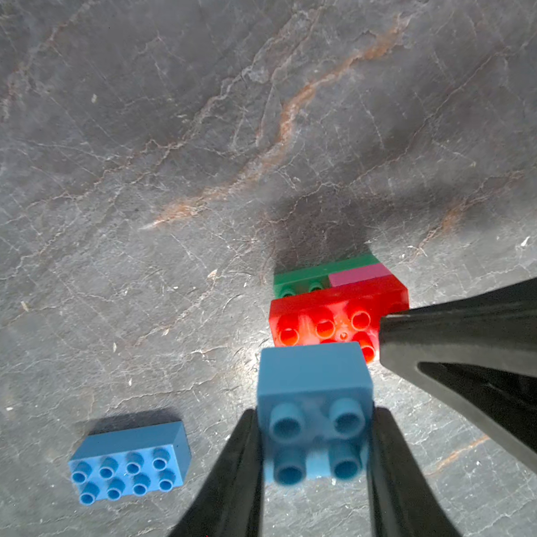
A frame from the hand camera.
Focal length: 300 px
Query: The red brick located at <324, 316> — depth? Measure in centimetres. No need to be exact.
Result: The camera is 14 cm from the red brick located at <324, 316>.
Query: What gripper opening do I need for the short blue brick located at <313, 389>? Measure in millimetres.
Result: About 32 mm across.
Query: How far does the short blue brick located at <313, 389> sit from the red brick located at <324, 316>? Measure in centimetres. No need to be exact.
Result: Roughly 6 cm in a straight line.
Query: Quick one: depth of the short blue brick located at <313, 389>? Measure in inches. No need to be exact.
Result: Close to 3 in.
